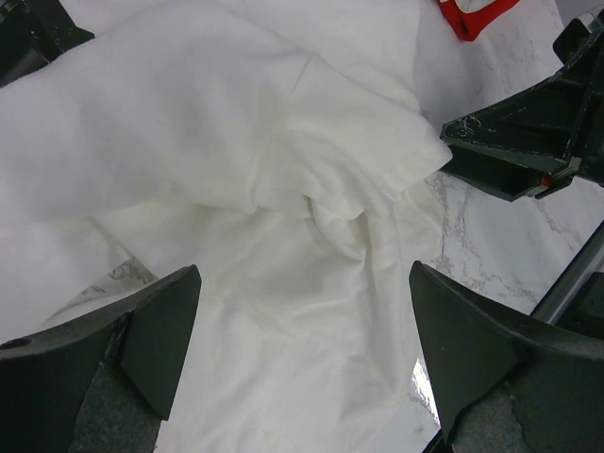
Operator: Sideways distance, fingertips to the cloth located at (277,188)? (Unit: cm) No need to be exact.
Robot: left: 2 centimeters
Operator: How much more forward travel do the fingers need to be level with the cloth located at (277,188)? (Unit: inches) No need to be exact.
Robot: about 4 inches
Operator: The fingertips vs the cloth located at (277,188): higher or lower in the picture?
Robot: lower
